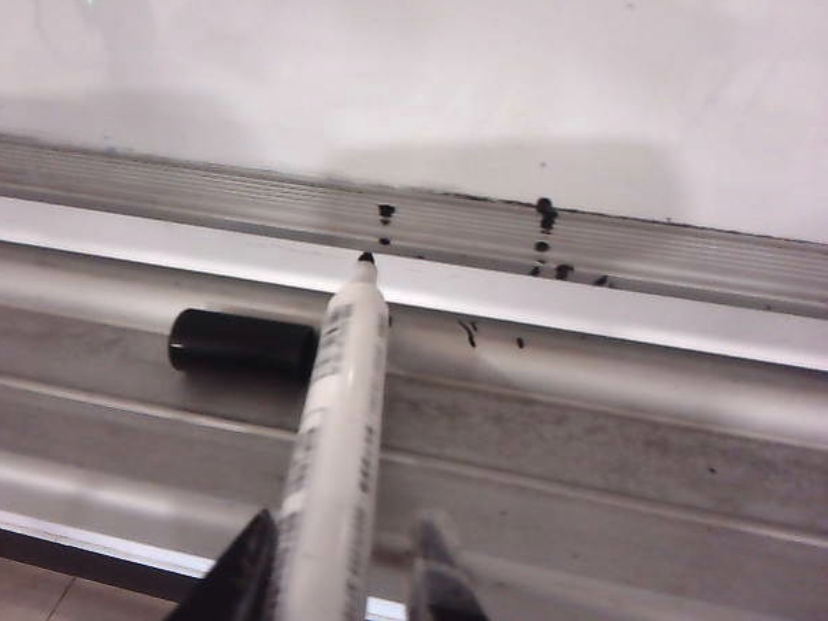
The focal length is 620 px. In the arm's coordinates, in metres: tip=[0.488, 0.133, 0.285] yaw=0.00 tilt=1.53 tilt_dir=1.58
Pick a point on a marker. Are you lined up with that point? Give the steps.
Marker: at (337, 436)
Spot straight below the gripper: (338, 532)
Error right in the picture ≈ 0.000 m
Error up in the picture ≈ 0.008 m
Picture right, in the arm's axes = (cos(yaw), sin(yaw)) = (cos(0.00), sin(0.00)) = (1.000, 0.000)
Picture up, in the arm's axes = (-sin(yaw), cos(yaw)) = (0.000, 1.000)
Move = error right × picture right + error up × picture up = 0.000 × (1.000, 0.000) + 0.008 × (0.000, 1.000) = (0.000, 0.008) m
Goal = tip + move = (0.488, 0.133) + (0.000, 0.008) = (0.488, 0.141) m
Length of the move = √(0.000² + 0.008²) = 0.008 m
Lined up (within 0.02 m)? 0.008 < 0.02, so yes
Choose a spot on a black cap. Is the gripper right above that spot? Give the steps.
Black cap: at (241, 340)
Spot straight below the gripper: (338, 532)
Error right in the picture ≈ -0.030 m
Error up in the picture ≈ 0.056 m
Picture right, in the arm's axes = (cos(yaw), sin(yaw)) = (cos(0.00), sin(0.00)) = (1.000, 0.000)
Picture up, in the arm's axes = (-sin(yaw), cos(yaw)) = (0.000, 1.000)
Move = error right × picture right + error up × picture up = -0.030 × (1.000, 0.000) + 0.056 × (0.000, 1.000) = (-0.030, 0.056) m
Goal = tip + move = (0.488, 0.133) + (-0.030, 0.056) = (0.458, 0.189) m
Length of the move = √((-0.030)² + 0.056²) = 0.064 m
Lined up (within 0.02 m)? 0.064 ≥ 0.02, so no
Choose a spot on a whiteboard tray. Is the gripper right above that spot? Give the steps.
Whiteboard tray: at (609, 417)
Spot straight below the gripper: (338, 532)
Error right in the picture ≈ 0.054 m
Error up in the picture ≈ 0.042 m
Picture right, in the arm's axes = (cos(yaw), sin(yaw)) = (cos(0.00), sin(0.00)) = (1.000, 0.000)
Picture up, in the arm's axes = (-sin(yaw), cos(yaw)) = (0.000, 1.000)
Move = error right × picture right + error up × picture up = 0.054 × (1.000, 0.000) + 0.042 × (0.000, 1.000) = (0.054, 0.042) m
Goal = tip + move = (0.488, 0.133) + (0.054, 0.042) = (0.542, 0.175) m
Length of the move = √(0.054² + 0.042²) = 0.068 m
Lined up (within 0.02 m)? 0.068 ≥ 0.02, so no
